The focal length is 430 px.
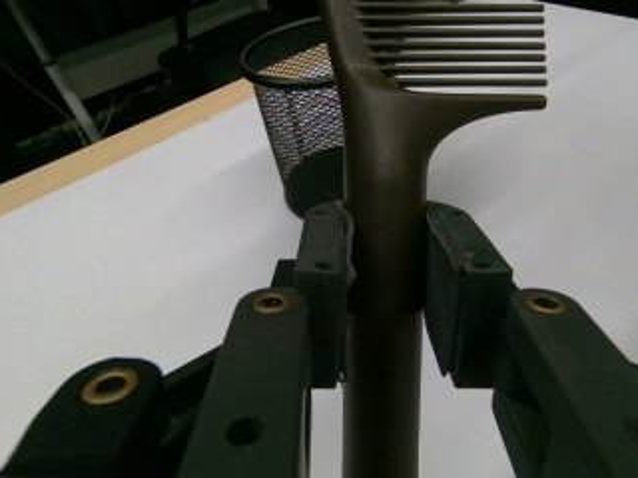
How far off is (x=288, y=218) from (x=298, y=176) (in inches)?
1.58

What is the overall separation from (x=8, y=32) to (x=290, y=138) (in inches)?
63.04

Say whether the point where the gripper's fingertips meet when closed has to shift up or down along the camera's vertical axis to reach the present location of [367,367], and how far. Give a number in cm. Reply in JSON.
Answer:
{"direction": "down", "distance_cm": 2.5}

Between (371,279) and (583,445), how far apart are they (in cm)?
4.8

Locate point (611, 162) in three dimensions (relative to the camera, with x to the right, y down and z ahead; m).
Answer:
(0.193, -0.051, 0.270)

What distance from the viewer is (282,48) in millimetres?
262

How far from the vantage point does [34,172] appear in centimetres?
43.3

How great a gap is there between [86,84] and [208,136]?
4.388 ft

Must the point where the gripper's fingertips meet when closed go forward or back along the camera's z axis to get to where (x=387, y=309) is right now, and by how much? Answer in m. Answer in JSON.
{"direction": "back", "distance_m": 0.023}

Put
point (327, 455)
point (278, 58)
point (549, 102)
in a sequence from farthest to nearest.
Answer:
point (549, 102), point (278, 58), point (327, 455)

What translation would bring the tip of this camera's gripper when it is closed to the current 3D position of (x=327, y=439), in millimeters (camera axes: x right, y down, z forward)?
(-15, 83, 73)

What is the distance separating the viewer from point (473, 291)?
0.069 metres

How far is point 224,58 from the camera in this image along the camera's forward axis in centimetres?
104.6

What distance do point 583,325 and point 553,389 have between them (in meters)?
0.014

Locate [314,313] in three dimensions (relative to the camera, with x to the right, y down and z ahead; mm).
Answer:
(-1, 13, 73)

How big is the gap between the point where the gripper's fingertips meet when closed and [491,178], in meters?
0.199

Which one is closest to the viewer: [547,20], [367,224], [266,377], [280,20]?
[266,377]

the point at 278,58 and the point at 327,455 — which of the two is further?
the point at 278,58

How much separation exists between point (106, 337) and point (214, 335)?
0.062 meters

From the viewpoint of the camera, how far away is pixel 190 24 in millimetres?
1410

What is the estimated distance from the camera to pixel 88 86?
148.1 cm

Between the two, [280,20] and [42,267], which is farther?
[280,20]

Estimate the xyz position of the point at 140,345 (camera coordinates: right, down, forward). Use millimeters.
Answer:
(-94, 57, 237)

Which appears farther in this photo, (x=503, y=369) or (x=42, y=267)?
(x=42, y=267)

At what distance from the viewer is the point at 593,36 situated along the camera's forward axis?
396mm

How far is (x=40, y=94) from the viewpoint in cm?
154.2

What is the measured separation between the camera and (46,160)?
66.59 inches
